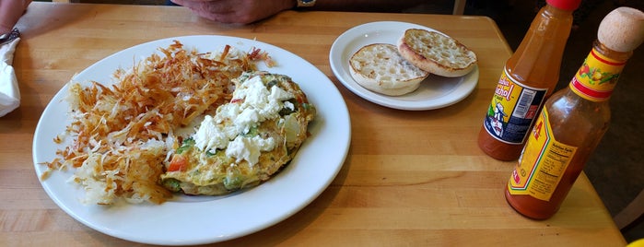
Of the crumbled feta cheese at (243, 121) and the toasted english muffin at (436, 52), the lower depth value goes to the crumbled feta cheese.
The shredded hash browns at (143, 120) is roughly 13.8cm across.
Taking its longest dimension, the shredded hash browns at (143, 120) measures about 24.8cm.
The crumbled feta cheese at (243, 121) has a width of 5.8cm.
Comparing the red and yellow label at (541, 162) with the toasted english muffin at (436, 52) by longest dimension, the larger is the toasted english muffin.
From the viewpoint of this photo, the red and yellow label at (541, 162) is 49.8cm away.
